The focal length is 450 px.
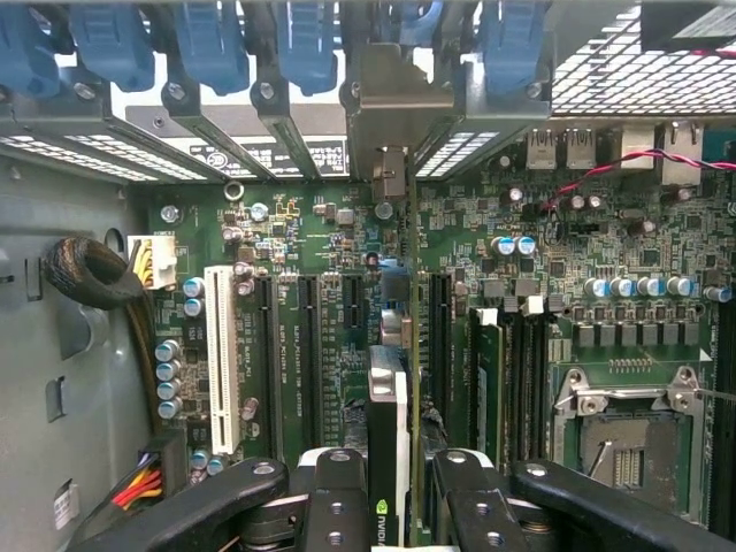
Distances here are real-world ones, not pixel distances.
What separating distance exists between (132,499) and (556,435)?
0.193 m

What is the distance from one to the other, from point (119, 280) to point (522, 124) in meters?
0.148

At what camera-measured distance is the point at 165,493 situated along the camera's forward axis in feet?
0.648

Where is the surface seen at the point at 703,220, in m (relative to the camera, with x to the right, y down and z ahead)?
(0.163, -0.030, 0.217)

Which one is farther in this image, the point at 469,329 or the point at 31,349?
the point at 469,329

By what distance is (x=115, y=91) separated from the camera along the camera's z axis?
103mm

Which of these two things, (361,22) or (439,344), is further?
(439,344)

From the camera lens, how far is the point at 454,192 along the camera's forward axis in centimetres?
21.4

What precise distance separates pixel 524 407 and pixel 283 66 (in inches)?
7.47

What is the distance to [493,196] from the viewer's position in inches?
8.42

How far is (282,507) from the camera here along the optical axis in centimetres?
9.0

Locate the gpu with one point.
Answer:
[389, 396]

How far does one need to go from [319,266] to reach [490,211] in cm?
8.5

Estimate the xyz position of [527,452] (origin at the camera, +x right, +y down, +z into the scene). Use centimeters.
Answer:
(7.9, 8.4, 22.1)

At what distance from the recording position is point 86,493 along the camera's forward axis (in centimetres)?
17.3

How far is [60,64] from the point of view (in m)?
0.098

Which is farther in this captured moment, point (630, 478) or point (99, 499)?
point (630, 478)

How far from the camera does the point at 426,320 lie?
0.217 meters
